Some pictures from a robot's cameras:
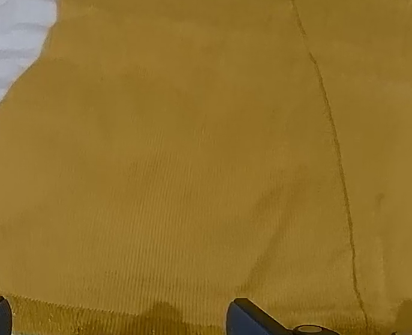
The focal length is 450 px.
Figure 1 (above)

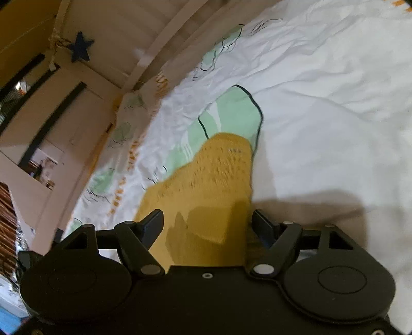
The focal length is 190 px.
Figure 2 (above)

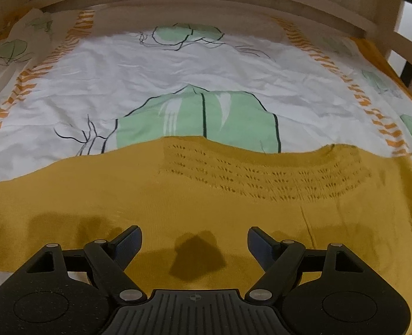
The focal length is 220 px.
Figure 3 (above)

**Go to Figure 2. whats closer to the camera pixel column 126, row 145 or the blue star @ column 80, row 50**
pixel column 126, row 145

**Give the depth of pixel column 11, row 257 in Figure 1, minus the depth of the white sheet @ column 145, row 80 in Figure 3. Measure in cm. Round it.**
-18

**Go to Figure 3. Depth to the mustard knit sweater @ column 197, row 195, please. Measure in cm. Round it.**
21

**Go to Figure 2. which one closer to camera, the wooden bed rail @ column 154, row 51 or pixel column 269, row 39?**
pixel column 269, row 39

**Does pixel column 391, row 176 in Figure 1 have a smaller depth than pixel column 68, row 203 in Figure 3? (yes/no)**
No.

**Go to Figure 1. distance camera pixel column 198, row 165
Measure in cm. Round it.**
23

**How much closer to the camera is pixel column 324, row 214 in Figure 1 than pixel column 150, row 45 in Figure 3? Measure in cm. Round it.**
29

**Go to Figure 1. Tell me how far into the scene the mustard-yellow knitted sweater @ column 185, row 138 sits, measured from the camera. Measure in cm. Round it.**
24

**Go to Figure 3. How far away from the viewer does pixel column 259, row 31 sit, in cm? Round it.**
65

